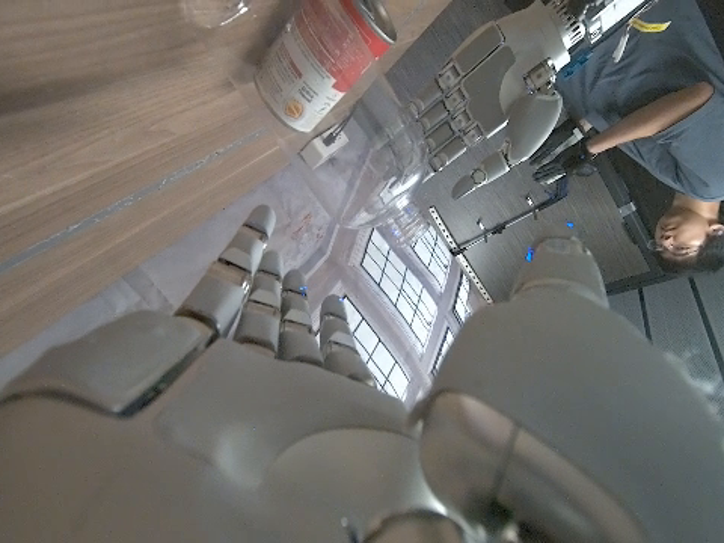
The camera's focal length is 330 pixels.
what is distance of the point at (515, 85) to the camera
35.5 centimeters
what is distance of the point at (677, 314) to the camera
178.6 centimeters
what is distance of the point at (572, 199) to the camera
186.7 centimeters
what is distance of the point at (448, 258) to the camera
119.0 centimeters
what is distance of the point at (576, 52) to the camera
33.9 centimeters
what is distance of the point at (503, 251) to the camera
217.0 centimeters
